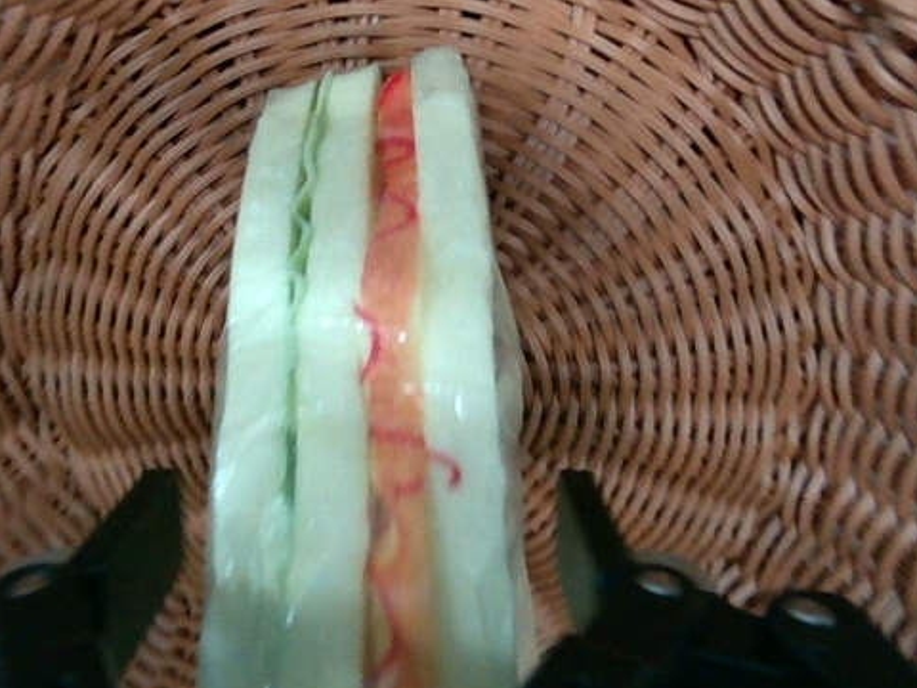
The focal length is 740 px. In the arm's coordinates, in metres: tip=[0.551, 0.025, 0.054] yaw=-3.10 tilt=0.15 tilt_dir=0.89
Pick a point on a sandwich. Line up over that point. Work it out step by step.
Sandwich: at (367, 415)
Where the gripper would land: (374, 489)
Error right in the image ~ 0.005 m
Error up in the image ~ 0.035 m
Image right, in the arm's axes = (cos(yaw), sin(yaw)) = (cos(-3.10), sin(-3.10)) = (-0.999, -0.042)
Image up, in the arm's axes = (-sin(yaw), cos(yaw)) = (0.042, -0.999)
Move = error right * image right + error up * image up = 0.005 * (-0.999, -0.042) + 0.035 * (0.042, -0.999) = (-0.004, -0.035) m
New position = tip + move = (0.551, 0.025) + (-0.004, -0.035) = (0.547, -0.010) m
Length of the move = sqrt((-0.004)**2 + (-0.035)**2) = 0.035 m
Lined up before moving (within 0.02 m)? 0.035 >= 0.02, so no
